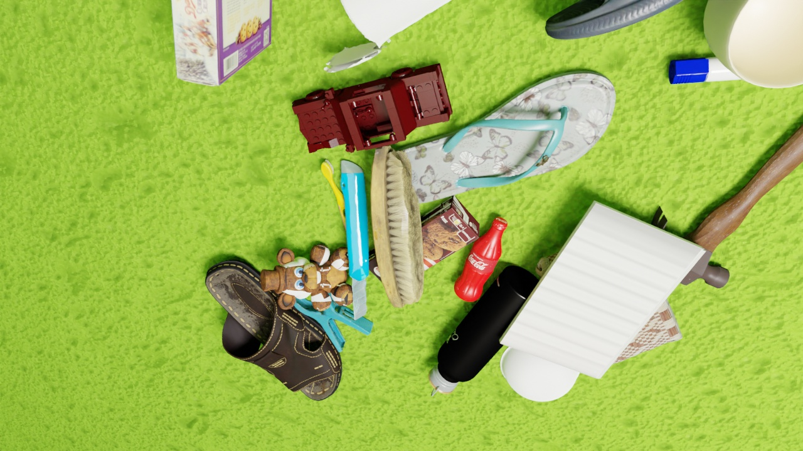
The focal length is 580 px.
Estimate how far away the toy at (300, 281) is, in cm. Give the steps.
Edges: (261, 285), (351, 286)
Real size parallel to the image plane ≈ 11.5 cm
Size in the image = √((351 - 261)² + (286 - 285)²) = 90 px
Depth = focal length × real size / size in the image = 580 × 11.5 / 90 = 74.1 cm
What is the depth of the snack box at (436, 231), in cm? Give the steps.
Edges: (377, 276), (470, 213)
Real size parallel to the image plane ≈ 14.0 cm
Size in the image = √((470 - 377)² + (276 - 213)²) = 112 px
Depth = focal length × real size / size in the image = 580 × 14.0 / 112 = 72.5 cm
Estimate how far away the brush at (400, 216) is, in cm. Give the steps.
Edges: (387, 146), (406, 305)
Real size parallel to the image plane ≈ 18.3 cm
Size in the image = √((406 - 387)² + (305 - 146)²) = 160 px
Depth = focal length × real size / size in the image = 580 × 18.3 / 160 = 66.3 cm
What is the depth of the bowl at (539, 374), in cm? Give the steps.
Edges: (499, 362), (572, 387)
Real size parallel to the image plane ≈ 10.6 cm
Size in the image = √((572 - 499)² + (387 - 362)²) = 77 px
Depth = focal length × real size / size in the image = 580 × 10.6 / 77 = 79.8 cm
